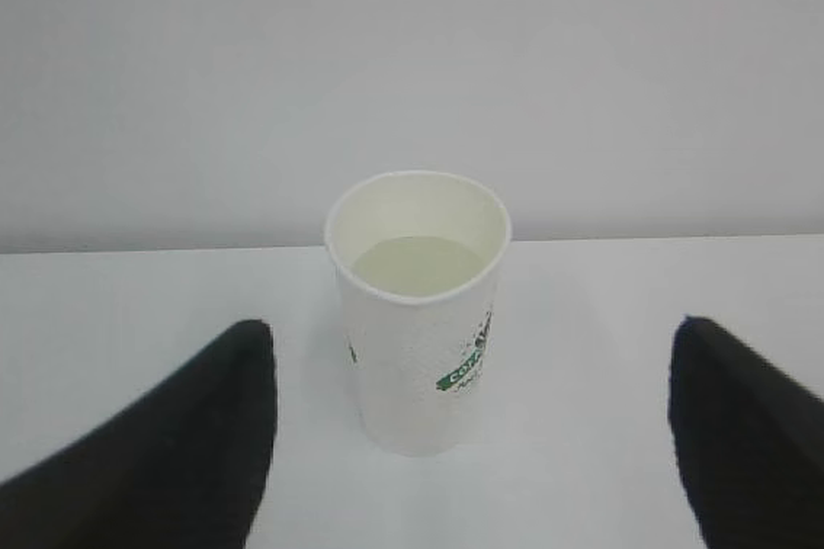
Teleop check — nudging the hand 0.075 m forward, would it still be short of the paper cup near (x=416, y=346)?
yes

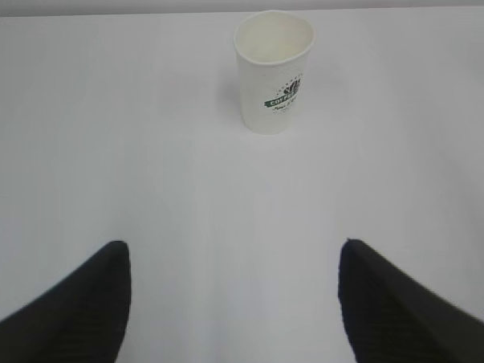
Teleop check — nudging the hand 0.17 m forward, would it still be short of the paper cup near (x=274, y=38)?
yes

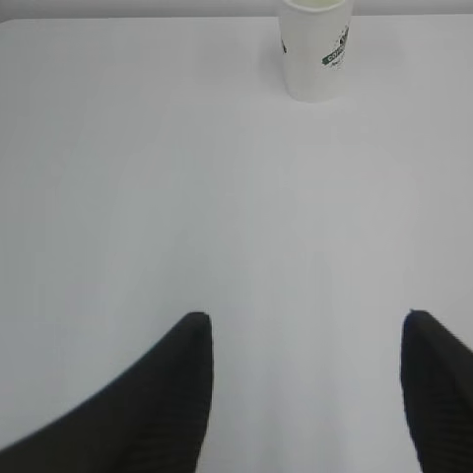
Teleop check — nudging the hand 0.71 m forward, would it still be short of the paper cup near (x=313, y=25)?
no

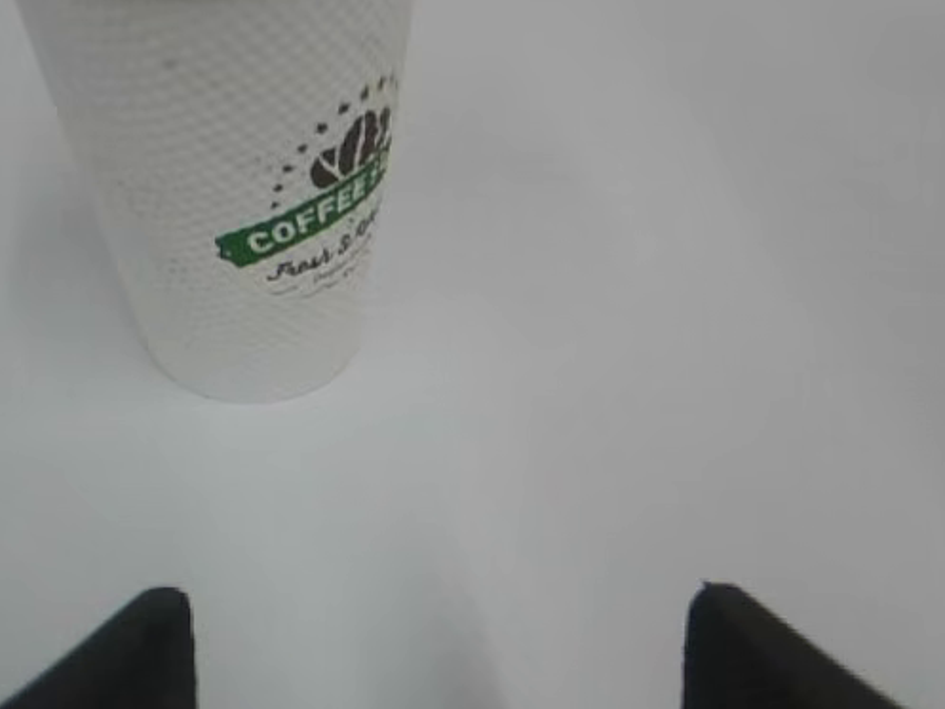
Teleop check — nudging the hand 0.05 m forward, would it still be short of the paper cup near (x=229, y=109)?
yes

